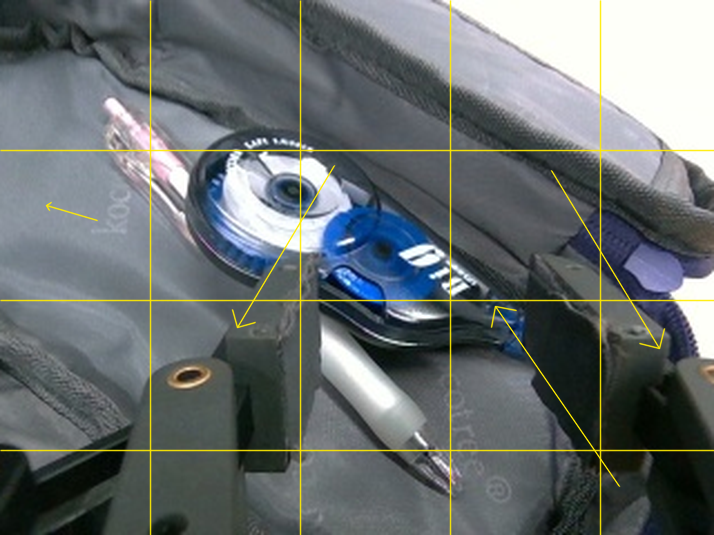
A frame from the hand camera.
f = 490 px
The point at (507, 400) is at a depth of 12 cm.
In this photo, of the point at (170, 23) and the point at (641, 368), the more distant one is the point at (170, 23).
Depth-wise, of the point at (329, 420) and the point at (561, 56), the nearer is the point at (329, 420).
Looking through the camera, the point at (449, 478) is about 11 cm away.
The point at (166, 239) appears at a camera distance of 15 cm.
